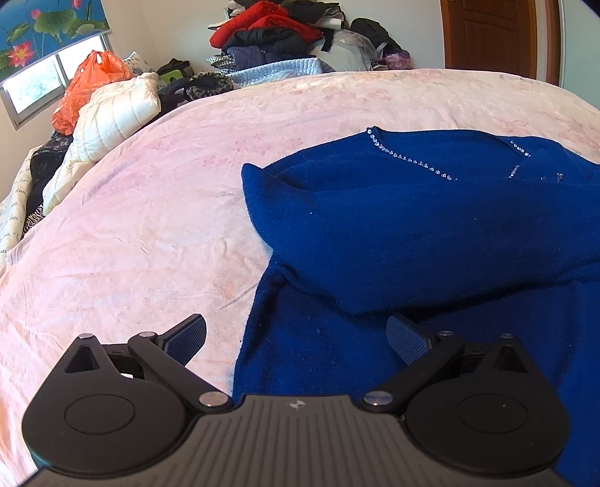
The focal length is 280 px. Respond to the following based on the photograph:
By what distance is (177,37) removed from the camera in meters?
1.924

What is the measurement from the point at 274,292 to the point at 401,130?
273 mm

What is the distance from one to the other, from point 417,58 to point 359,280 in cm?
238.7

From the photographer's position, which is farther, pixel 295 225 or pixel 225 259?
pixel 225 259

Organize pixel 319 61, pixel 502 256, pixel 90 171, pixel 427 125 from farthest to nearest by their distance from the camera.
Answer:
1. pixel 319 61
2. pixel 90 171
3. pixel 427 125
4. pixel 502 256

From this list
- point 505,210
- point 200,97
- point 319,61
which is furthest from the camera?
point 319,61

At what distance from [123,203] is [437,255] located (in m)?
0.392

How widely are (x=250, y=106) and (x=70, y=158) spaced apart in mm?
544

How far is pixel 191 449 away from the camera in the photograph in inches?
1.68

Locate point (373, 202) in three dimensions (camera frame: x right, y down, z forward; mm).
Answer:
(61, -36, 217)

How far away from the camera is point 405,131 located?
323 mm

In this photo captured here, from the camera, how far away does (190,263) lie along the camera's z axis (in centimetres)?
23.5

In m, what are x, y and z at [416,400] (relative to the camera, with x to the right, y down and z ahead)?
(0.030, 0.038, 0.058)

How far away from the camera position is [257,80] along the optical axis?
837 mm

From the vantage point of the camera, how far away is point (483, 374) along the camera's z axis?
0.200 feet

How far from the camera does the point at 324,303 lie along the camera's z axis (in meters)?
0.177

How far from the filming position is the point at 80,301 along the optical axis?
9.01 inches

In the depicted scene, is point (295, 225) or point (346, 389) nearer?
point (346, 389)

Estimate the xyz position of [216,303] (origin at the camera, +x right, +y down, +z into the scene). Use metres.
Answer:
(-0.059, 0.041, 0.200)

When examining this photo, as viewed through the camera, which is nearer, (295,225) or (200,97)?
(295,225)

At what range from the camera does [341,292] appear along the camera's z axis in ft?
0.526

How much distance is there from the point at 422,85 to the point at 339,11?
1781mm

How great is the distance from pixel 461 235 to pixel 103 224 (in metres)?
0.410
